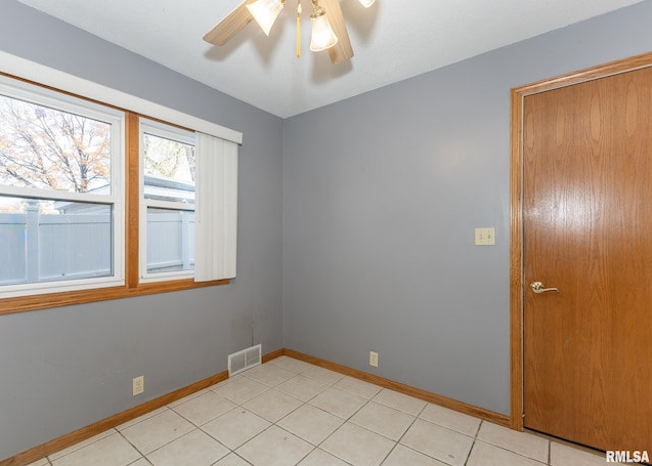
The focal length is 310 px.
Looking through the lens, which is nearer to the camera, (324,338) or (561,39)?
(561,39)

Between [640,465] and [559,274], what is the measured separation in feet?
3.53

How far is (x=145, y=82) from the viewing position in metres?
2.20

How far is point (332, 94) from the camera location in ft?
9.07

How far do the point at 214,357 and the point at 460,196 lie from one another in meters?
2.40

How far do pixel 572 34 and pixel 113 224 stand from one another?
10.4 ft

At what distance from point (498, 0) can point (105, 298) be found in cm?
296

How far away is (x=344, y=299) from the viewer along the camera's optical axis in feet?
9.32

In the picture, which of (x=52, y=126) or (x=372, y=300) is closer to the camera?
(x=52, y=126)

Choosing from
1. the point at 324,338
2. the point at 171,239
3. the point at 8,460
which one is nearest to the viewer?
the point at 8,460

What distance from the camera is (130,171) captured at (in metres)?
2.15

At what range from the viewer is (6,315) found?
1664 mm

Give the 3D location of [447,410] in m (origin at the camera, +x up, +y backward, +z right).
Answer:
(-1.30, -2.25, 0.89)

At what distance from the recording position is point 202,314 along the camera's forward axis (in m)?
2.56

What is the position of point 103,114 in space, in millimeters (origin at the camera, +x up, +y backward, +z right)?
(792, -2048, -1482)

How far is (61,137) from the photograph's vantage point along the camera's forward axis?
1.92 m

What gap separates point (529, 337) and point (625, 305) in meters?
0.53

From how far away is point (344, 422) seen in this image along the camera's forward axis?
2105 millimetres

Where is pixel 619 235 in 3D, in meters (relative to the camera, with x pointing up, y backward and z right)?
(-0.01, -1.74, 1.67)

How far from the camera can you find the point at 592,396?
5.93ft

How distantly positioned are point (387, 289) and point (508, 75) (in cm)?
177

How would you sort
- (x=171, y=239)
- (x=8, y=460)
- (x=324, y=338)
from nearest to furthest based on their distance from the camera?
1. (x=8, y=460)
2. (x=171, y=239)
3. (x=324, y=338)
